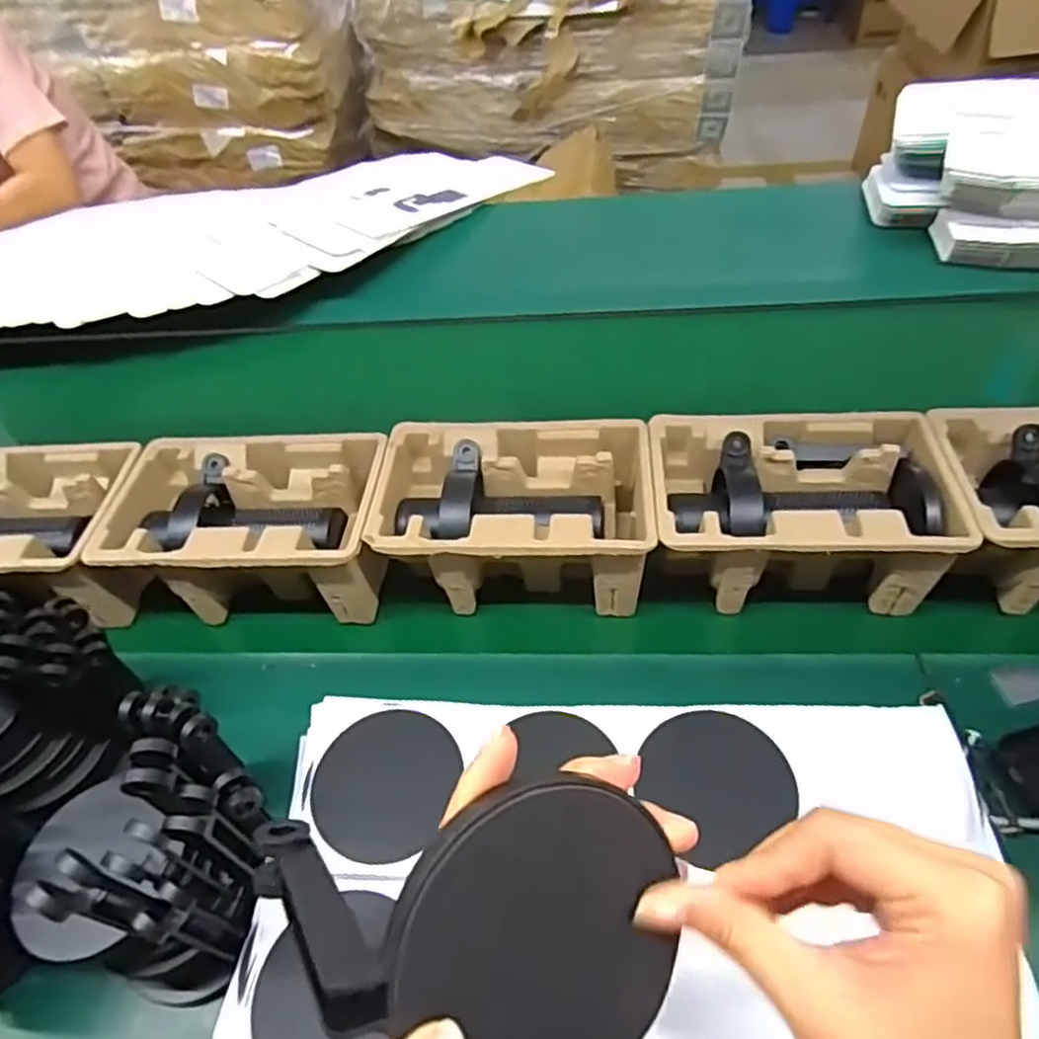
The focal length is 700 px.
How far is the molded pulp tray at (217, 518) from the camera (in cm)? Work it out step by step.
Opposite edges: (81, 561), (388, 561)
True size ≈ 27.3 cm
Apparent size = 388 - 81 = 307 px
Depth = focal length · true size / apparent size = 700 · 27.3 / 307 = 62.2 cm
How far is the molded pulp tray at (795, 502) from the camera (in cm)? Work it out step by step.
Opposite edges: (656, 518), (971, 512)
True size ≈ 26.3 cm
Apparent size = √((971 - 656)² + (518 - 512)²) = 315 px
Depth = focal length · true size / apparent size = 700 · 26.3 / 315 = 58.4 cm
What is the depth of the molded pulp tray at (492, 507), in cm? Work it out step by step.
Opposite edges: (367, 519), (655, 519)
True size ≈ 24.9 cm
Apparent size = 655 - 367 = 288 px
Depth = focal length · true size / apparent size = 700 · 24.9 / 288 = 60.5 cm
